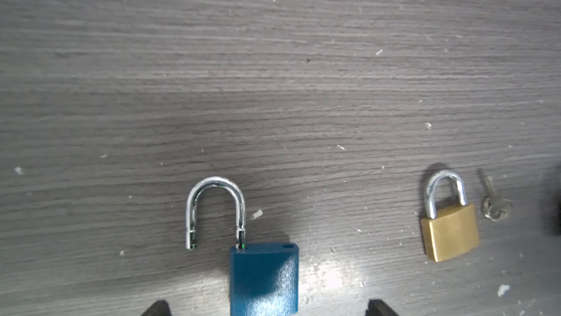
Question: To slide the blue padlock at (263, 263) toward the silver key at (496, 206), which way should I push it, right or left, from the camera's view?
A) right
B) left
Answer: A

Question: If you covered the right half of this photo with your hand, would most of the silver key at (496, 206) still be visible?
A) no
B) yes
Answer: A

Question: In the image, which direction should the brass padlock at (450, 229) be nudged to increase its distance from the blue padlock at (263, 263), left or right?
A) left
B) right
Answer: B

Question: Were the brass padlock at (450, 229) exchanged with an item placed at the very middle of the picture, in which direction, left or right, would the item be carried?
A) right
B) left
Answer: A

